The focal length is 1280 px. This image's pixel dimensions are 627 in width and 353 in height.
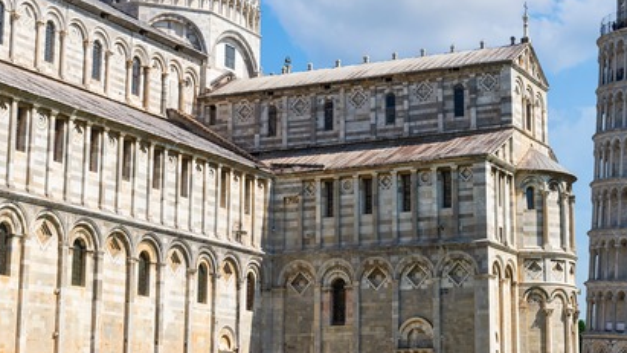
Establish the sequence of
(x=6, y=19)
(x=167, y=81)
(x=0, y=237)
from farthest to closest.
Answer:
1. (x=167, y=81)
2. (x=6, y=19)
3. (x=0, y=237)

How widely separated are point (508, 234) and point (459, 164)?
412cm

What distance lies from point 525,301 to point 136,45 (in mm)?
21889

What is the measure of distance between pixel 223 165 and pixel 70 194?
10.7 m

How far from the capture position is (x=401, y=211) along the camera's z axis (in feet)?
185

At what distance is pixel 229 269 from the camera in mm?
56097

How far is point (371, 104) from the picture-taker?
203 ft

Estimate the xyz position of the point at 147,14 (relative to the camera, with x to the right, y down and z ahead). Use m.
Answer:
(-8.52, -8.30, 65.96)

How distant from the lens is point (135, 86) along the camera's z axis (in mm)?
61193

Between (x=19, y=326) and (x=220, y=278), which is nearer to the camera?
(x=19, y=326)

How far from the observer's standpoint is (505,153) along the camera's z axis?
187 ft

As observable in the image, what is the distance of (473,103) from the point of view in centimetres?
5937

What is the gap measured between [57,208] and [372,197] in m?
16.5

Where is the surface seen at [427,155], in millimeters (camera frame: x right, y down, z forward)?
(5080, -947, 56550)

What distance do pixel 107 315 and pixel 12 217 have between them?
253 inches

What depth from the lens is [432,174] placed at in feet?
183

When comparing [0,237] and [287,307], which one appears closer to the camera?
[0,237]

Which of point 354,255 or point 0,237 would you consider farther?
point 354,255

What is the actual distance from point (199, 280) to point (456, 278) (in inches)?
431

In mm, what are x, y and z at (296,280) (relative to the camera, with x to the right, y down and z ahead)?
(-755, 4722, 58426)

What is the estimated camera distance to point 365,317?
2227 inches

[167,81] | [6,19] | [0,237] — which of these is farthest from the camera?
[167,81]

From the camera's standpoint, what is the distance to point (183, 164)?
53.4 meters
